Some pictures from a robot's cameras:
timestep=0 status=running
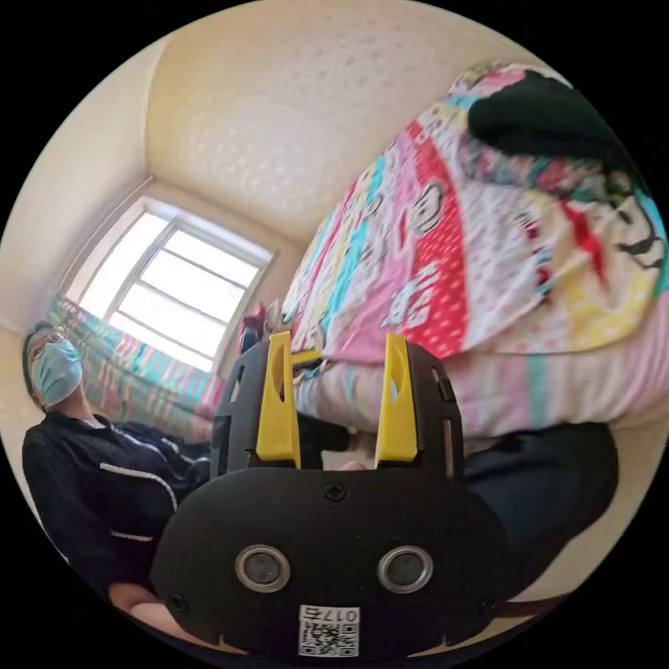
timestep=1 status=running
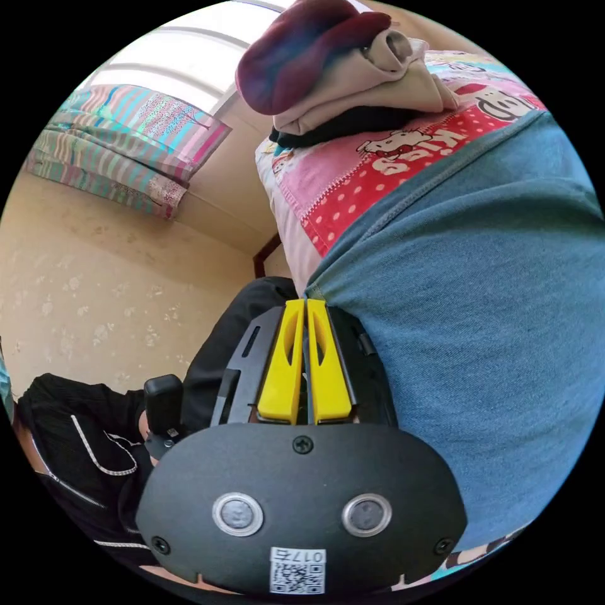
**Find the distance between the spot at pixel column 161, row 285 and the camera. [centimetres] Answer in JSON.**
{"estimate_cm": 78}

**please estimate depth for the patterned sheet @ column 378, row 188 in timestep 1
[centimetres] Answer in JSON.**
{"estimate_cm": 13}

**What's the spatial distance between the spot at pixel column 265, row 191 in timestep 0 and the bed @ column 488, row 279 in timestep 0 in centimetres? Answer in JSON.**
{"estimate_cm": 235}

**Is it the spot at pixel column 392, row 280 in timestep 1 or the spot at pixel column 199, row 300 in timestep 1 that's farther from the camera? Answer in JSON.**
{"estimate": "spot at pixel column 199, row 300 in timestep 1"}

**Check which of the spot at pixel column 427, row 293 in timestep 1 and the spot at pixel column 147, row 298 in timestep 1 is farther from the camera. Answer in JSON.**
{"estimate": "spot at pixel column 147, row 298 in timestep 1"}

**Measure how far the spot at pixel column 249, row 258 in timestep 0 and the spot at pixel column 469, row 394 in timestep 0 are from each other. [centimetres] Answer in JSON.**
{"estimate_cm": 264}

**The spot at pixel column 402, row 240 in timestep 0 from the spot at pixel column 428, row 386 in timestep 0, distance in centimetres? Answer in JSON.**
{"estimate_cm": 42}

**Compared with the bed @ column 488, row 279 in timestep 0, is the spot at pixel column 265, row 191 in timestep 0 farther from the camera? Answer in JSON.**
{"estimate": true}

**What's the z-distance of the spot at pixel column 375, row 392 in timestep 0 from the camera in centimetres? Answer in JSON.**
{"estimate_cm": 30}

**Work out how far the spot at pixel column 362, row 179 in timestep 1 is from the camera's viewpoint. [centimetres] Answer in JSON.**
{"estimate_cm": 14}

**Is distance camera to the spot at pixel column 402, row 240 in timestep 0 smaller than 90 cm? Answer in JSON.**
{"estimate": true}

